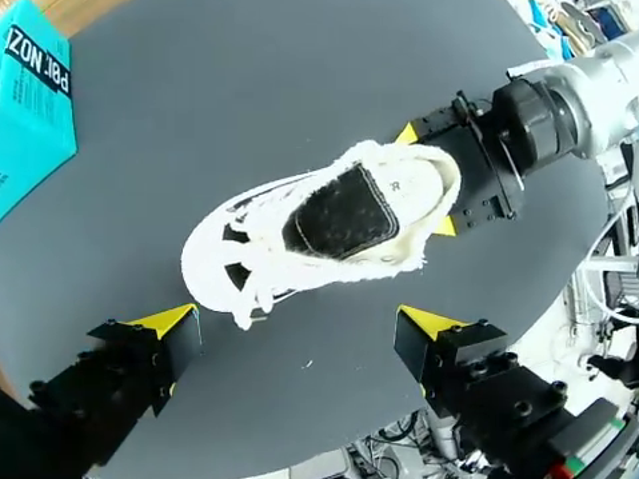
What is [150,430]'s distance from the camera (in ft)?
0.79

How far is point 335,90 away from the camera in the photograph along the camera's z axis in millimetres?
273

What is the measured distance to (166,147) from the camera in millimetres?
249

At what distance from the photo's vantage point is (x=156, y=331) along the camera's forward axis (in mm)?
78

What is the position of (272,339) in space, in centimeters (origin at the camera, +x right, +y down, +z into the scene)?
(-4.4, 9.8, 26.1)

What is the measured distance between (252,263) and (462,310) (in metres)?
0.24

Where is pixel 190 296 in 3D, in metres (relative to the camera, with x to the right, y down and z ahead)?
(-0.125, 0.058, 0.251)

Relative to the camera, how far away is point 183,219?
0.824ft

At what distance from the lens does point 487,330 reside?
76 mm

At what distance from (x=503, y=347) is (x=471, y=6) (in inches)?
21.33

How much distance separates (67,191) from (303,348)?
32.5cm

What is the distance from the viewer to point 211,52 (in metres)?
0.26

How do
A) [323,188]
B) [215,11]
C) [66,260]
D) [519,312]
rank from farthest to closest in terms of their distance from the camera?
[519,312] → [215,11] → [66,260] → [323,188]

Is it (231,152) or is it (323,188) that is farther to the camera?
(231,152)

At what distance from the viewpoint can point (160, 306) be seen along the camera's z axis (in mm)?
247

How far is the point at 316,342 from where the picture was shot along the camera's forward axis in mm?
266

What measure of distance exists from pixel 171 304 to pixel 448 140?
1.070 feet

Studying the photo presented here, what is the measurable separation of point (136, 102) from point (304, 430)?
41.8 centimetres

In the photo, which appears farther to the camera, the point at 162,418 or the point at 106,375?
the point at 162,418

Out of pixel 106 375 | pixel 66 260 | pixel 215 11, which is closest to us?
pixel 106 375

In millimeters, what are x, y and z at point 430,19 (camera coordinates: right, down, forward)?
(171, -313, 295)

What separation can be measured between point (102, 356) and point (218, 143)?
0.24m

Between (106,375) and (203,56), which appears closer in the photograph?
(106,375)
